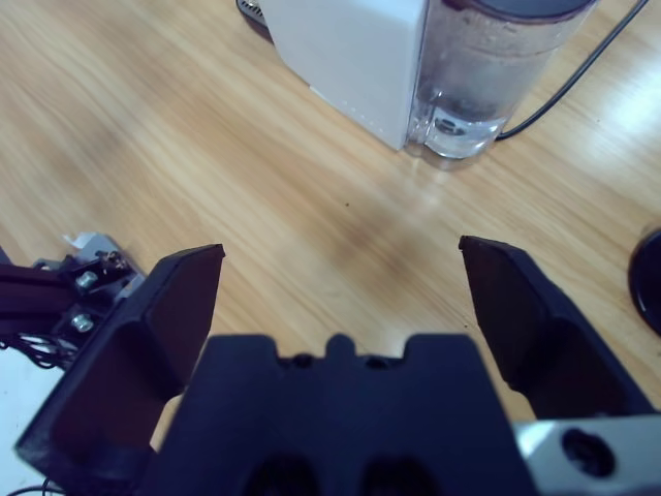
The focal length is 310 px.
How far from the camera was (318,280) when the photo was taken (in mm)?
300

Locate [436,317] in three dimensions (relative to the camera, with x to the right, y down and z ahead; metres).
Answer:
(0.089, 0.051, 0.281)

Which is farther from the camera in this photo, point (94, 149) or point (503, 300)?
point (94, 149)

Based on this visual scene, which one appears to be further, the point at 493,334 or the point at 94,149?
the point at 94,149

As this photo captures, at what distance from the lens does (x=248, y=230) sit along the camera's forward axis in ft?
1.044

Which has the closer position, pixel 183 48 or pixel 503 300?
pixel 503 300

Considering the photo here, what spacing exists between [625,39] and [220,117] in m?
0.443

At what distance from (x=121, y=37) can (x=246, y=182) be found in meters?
0.278

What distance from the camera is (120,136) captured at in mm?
357

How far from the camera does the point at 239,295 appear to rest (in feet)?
1.008

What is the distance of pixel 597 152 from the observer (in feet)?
0.952

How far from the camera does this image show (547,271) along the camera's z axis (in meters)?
0.277

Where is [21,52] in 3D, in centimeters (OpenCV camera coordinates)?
(-45.4, -30.0, 40.6)

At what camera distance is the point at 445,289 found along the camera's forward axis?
285 mm

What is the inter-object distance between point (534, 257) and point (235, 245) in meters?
0.288

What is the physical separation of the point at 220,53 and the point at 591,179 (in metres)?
0.422

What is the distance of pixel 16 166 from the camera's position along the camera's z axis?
0.371 meters

